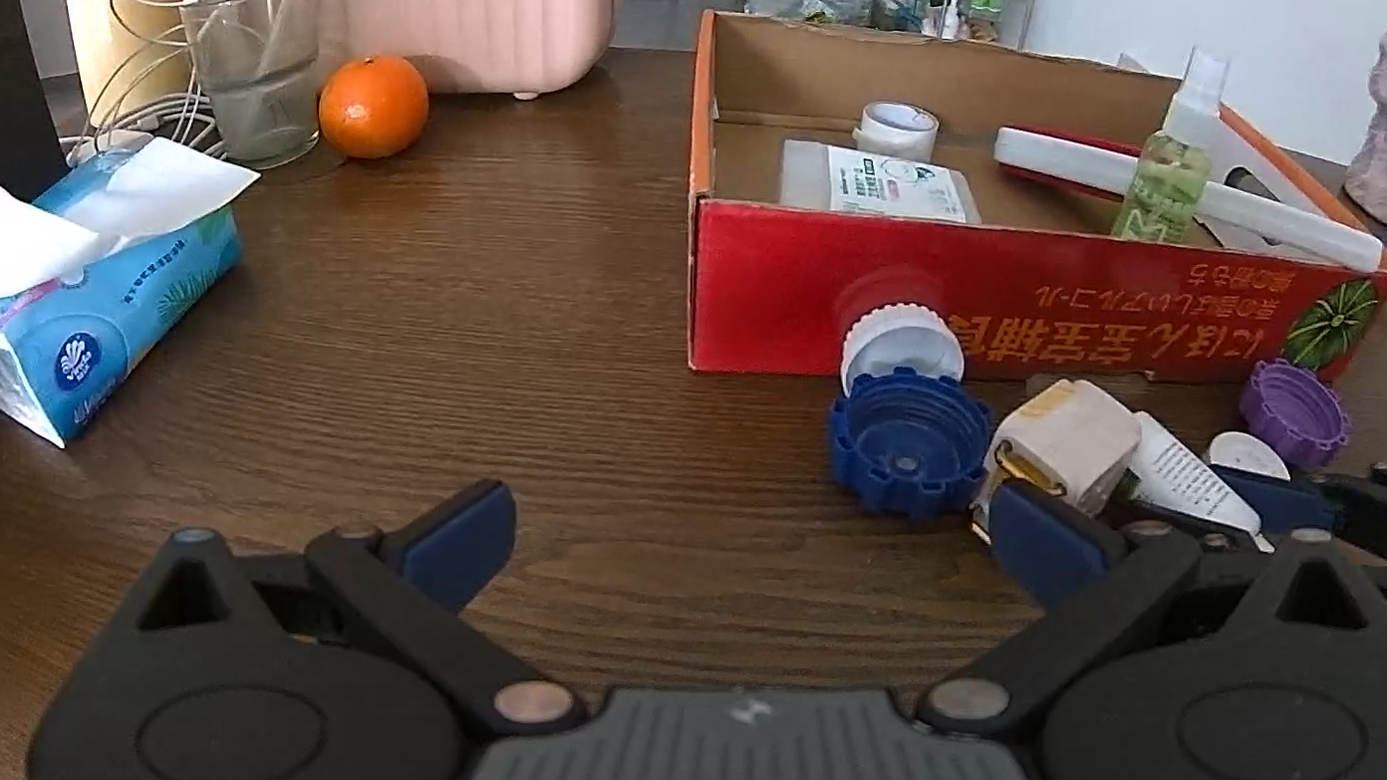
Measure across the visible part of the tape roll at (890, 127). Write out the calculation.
Actual span ≈ 4.4 cm
Opposite edges: (860, 123), (935, 136)
Span in the image = √((935 - 860)² + (136 - 123)²) = 76 px
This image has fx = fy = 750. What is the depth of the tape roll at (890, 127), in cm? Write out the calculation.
Distance from the camera = focal length · actual span / span in the image = 750 · 4.4 / 76 = 43.4 cm
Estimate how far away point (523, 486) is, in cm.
22.2
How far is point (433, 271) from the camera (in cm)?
30.6
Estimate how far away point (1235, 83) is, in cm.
103.4
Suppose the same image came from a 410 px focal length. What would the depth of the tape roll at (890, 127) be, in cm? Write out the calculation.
Distance from the camera = focal length · actual span / span in the image = 410 · 4.4 / 76 = 23.7 cm
